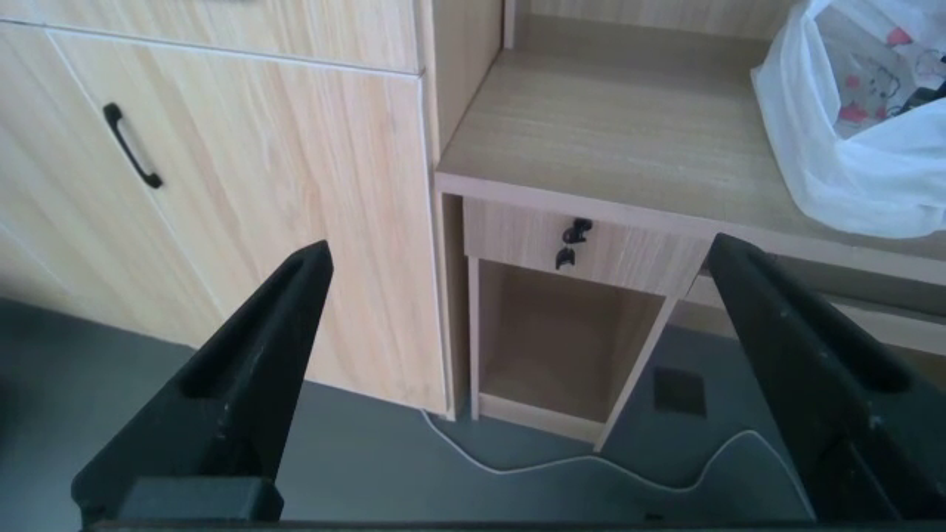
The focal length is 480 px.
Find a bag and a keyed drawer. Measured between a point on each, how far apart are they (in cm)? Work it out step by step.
Bag: pixel (859, 49), depth ≈ 57.8 cm
Keyed drawer: pixel (642, 259), depth ≈ 54.4 cm
Gap across the image ≈ 37.5 cm
Depth gap = 57.8 - 54.4 = 3.4 cm
Total distance = sqrt(gap across the image^2 + depth gap^2) = sqrt(37.5^2 + 3.4^2) = 37.7 cm
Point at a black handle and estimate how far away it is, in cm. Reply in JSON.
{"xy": [113, 113], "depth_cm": 54.5}
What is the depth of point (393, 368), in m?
0.842
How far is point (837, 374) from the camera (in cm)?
8.4
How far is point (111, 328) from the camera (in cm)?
112.3
